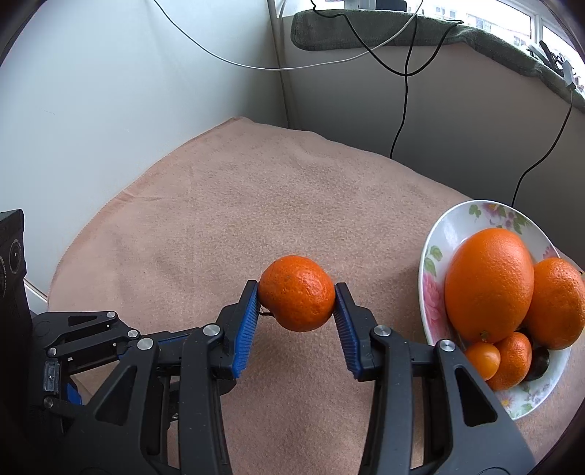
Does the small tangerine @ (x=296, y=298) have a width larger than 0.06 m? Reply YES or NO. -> NO
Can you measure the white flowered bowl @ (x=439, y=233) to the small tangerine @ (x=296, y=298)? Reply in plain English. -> My estimate is 0.113 m.
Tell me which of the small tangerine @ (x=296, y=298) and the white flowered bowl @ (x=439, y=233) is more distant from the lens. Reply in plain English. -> The white flowered bowl.
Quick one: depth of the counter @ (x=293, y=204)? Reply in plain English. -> That's 0.210 m.
